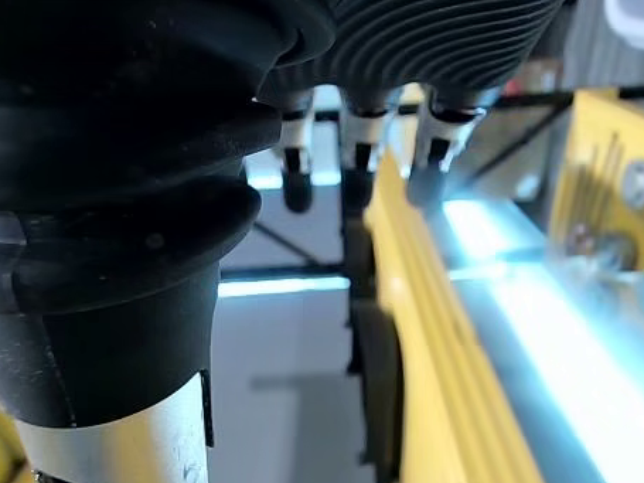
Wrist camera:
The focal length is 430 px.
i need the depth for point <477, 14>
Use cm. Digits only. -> 8.1
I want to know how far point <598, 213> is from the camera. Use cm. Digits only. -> 86.1
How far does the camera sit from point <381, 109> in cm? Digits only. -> 13.4
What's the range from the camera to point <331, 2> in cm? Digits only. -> 6.5
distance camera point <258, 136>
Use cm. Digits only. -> 6.4
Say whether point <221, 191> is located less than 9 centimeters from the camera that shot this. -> yes
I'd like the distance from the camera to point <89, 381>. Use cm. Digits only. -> 6.5
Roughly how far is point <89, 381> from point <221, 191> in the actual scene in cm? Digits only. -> 3.6
